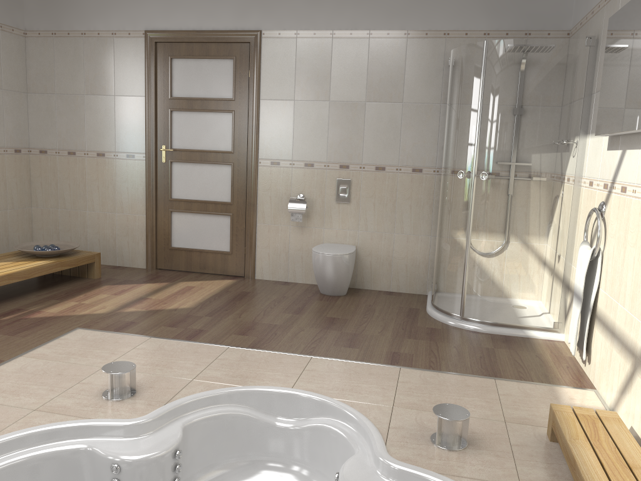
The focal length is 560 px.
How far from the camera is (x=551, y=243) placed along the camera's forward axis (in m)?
3.59

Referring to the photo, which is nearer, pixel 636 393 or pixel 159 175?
pixel 636 393

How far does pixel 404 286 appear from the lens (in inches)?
185

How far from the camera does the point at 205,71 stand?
4837 mm

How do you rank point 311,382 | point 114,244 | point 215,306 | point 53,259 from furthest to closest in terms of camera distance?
point 114,244, point 53,259, point 215,306, point 311,382

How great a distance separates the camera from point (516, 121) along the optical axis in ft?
11.6

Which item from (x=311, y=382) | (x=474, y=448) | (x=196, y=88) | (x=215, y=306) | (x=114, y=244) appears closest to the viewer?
(x=474, y=448)

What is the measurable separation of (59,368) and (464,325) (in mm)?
2509

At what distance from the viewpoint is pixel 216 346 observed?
3253 mm

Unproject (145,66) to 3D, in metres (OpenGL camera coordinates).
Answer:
(-1.54, 1.54, -4.89)

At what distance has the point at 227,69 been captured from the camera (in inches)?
189

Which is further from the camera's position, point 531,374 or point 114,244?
point 114,244

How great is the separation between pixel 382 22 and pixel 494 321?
8.17 feet

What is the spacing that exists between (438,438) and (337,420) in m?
0.49

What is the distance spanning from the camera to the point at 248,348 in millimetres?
3237

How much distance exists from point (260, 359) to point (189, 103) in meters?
2.73

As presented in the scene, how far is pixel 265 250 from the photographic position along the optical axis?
493 cm

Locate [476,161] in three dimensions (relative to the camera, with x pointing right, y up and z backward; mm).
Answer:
(1031, 519, -3665)

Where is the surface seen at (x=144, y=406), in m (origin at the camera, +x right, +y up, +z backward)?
(-0.78, -0.74, -2.47)

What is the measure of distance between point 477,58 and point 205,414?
273cm

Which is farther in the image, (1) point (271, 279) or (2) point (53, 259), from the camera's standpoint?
(1) point (271, 279)

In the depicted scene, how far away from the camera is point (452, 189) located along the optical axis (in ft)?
12.6

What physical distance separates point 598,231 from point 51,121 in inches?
185
